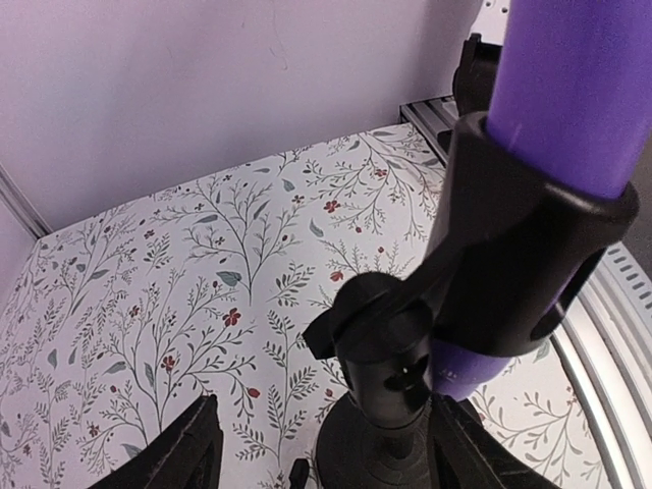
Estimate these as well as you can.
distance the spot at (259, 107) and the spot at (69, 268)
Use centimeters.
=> Around 37.7 centimeters, point to point.
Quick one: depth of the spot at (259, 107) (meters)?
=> About 0.490 meters from the camera.
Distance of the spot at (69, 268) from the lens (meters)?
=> The spot at (69, 268) sits about 0.423 meters away.
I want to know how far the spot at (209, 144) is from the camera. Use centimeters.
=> Looks like 51.8 centimeters.
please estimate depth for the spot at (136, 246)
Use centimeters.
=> Close to 41.7 centimeters.
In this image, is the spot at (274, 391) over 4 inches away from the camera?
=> yes
